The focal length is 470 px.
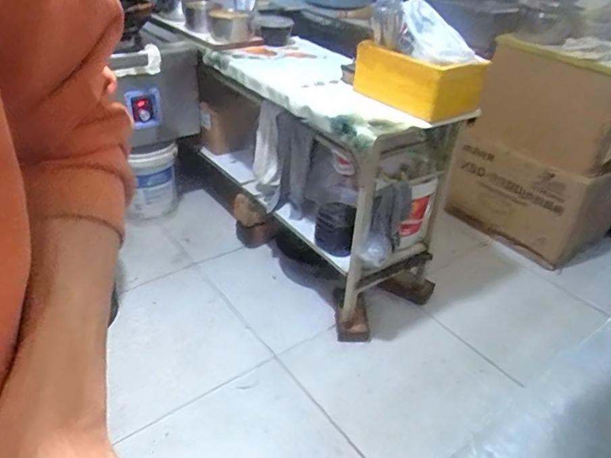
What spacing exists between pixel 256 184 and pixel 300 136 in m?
0.441

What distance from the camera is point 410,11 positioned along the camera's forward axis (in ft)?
4.792

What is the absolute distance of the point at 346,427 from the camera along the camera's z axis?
1.432 meters

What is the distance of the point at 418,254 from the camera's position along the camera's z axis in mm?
1773

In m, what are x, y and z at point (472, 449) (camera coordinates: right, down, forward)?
(0.181, 0.239, 0.514)

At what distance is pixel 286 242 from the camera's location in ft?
6.510

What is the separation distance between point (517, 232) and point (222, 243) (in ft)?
5.084

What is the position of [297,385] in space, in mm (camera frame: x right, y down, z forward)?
(-28, 511, 1548)

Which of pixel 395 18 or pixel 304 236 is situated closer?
pixel 395 18

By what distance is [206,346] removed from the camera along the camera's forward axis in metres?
1.635

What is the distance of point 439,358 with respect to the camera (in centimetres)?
169.3

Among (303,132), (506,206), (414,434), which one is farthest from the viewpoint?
(506,206)

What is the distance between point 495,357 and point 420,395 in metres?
0.341

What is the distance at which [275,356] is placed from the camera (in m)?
1.652

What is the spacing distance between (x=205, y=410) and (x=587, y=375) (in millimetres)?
1134

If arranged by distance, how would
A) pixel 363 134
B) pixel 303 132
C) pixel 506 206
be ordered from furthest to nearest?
pixel 506 206, pixel 303 132, pixel 363 134

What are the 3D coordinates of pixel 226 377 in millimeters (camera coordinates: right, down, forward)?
(-258, 487, 1550)

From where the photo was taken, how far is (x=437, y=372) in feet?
5.410

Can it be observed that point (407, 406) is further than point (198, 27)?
No

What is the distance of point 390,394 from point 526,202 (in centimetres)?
136.5

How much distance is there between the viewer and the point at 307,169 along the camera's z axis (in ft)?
5.526

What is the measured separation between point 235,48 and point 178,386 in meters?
1.282
